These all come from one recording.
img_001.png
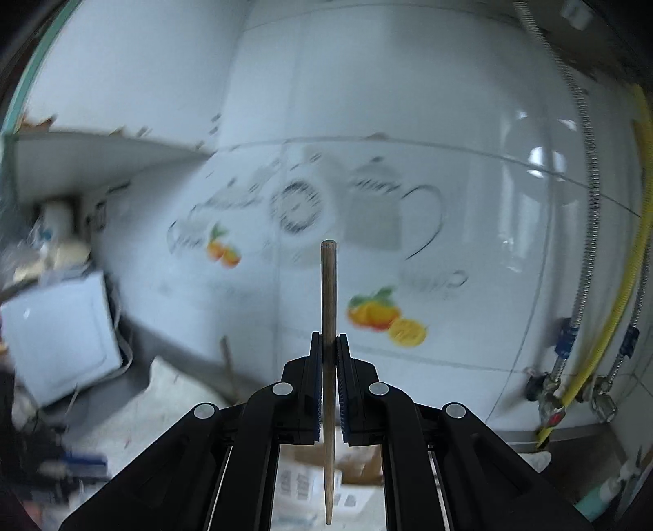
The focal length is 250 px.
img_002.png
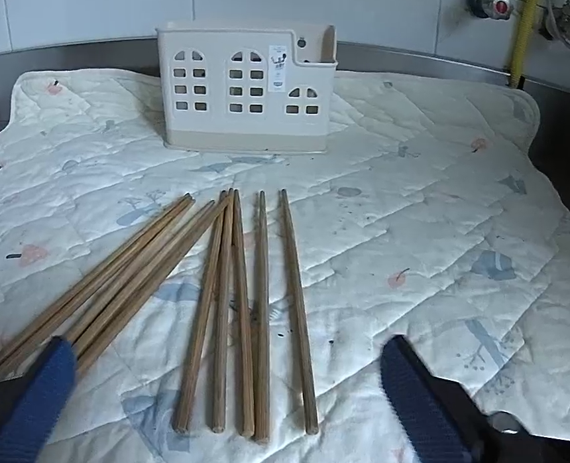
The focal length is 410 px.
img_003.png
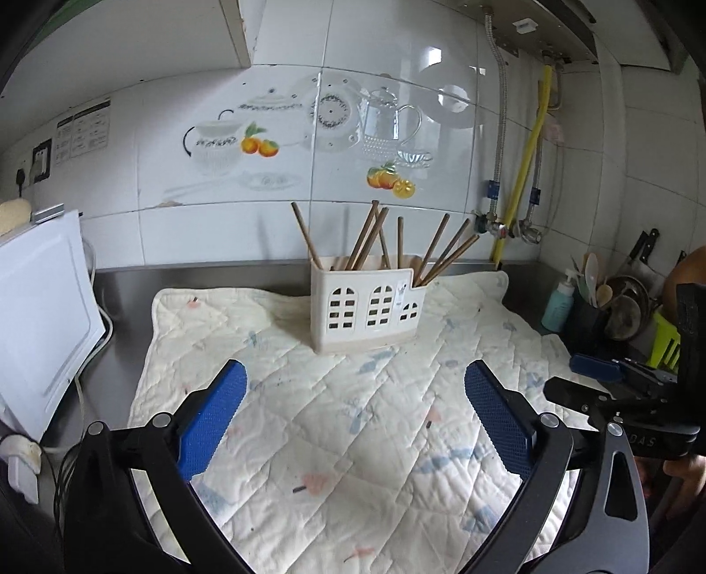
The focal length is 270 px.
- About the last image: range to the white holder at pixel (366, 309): 414 mm
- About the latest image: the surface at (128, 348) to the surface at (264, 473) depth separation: 140 mm
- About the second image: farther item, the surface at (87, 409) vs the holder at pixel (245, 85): The holder at pixel (245, 85)
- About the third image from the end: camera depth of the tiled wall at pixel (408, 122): 231 mm
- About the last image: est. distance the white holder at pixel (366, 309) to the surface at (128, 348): 448 mm
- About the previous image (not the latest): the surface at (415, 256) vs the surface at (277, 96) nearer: The surface at (415, 256)
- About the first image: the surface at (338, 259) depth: 292 mm
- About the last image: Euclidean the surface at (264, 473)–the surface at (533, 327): 633 mm
